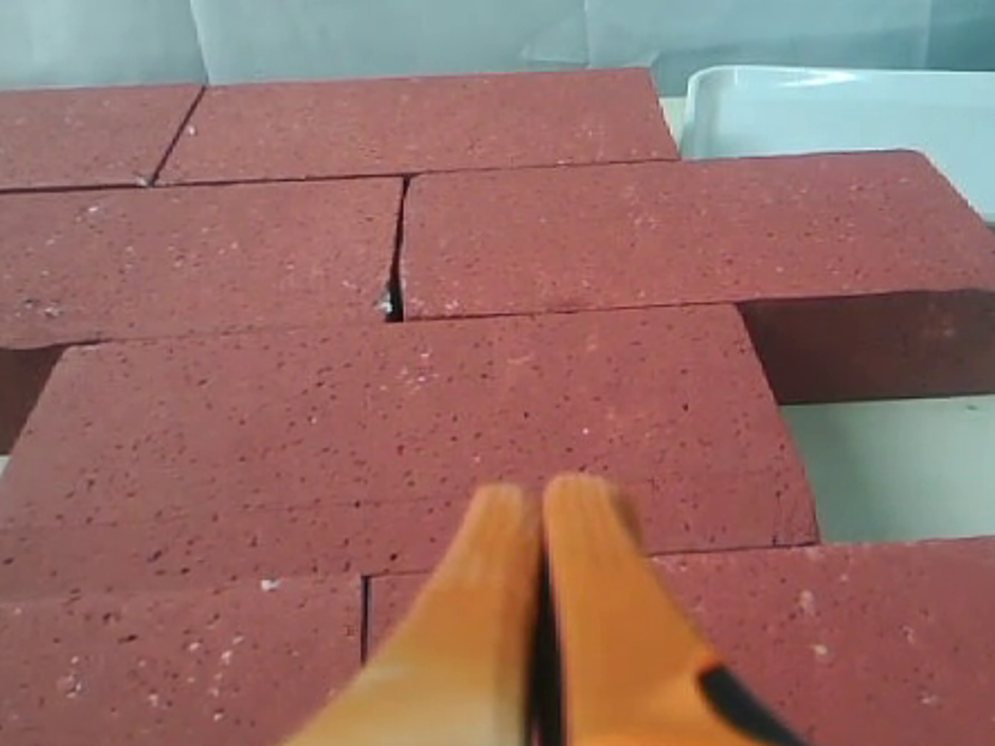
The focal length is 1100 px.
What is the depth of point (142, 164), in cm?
51.4
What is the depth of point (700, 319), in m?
0.39
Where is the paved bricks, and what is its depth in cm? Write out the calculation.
Pixel: (400, 431)
Edge pixels: (5, 475), (781, 420)
Size in the image = √((781 − 5)² + (475 − 420)²) = 778 px
Real size ≈ 23.4 cm
Depth = focal length × real size / size in the image = 1100 × 23.4 / 778 = 33.1 cm
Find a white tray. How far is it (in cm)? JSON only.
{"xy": [962, 137], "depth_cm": 63.9}
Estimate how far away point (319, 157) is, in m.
0.52
